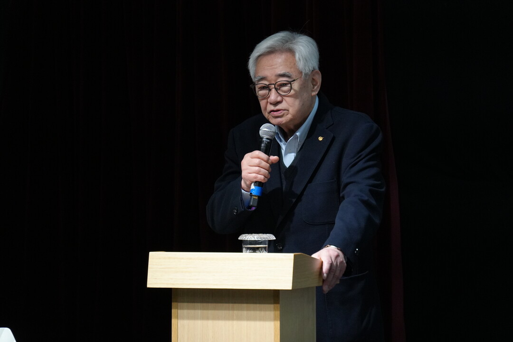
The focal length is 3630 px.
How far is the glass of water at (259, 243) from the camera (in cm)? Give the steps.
Edges: (238, 238), (275, 238)
Real size ≈ 10.4 cm
Size in the image = 275 - 238 = 37 px
Distance from the camera = focal length * real size / size in the image = 3630 * 10.4 / 37 = 1020.3 cm
